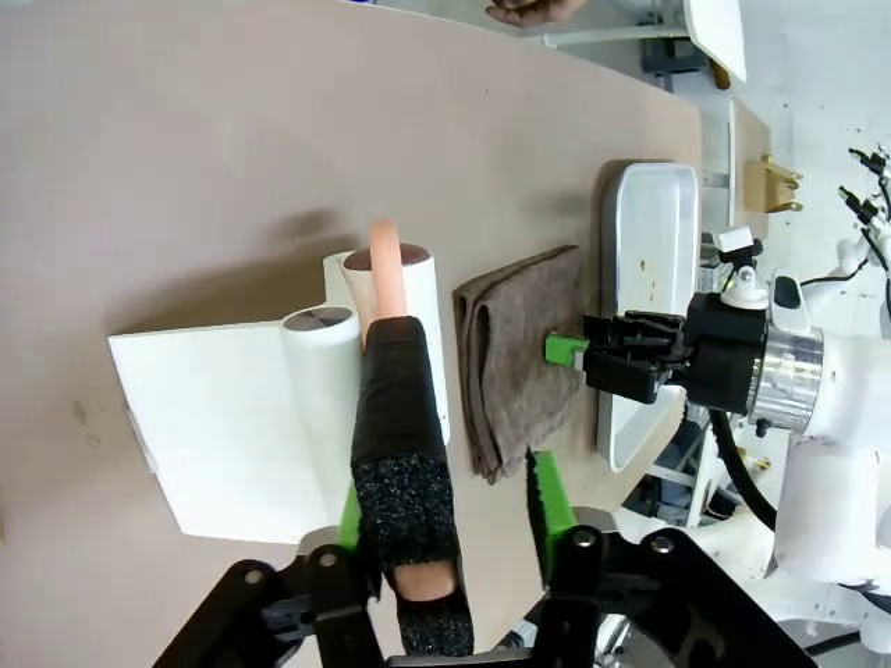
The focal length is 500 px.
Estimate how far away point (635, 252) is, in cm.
56.9
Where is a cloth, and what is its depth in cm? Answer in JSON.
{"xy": [518, 395], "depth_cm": 41.0}
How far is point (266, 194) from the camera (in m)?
0.215
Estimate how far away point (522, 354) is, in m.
0.402
